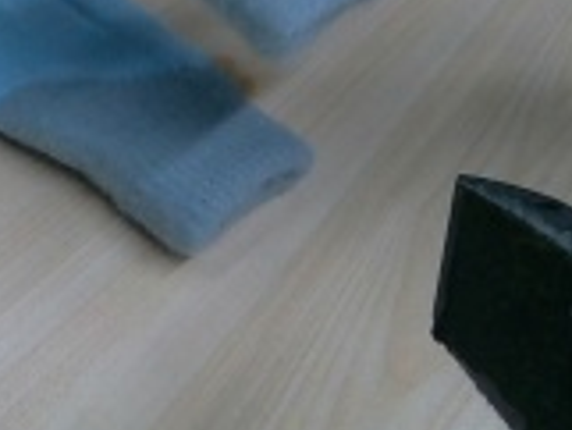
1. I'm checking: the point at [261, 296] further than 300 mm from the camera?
Nope.
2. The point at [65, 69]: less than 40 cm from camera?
Yep.
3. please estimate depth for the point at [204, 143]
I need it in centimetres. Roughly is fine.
20 cm.
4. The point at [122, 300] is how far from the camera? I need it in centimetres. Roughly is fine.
18 cm.
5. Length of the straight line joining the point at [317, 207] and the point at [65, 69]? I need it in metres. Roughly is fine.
0.08 m.
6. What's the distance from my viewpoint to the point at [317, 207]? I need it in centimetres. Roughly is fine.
22 cm.
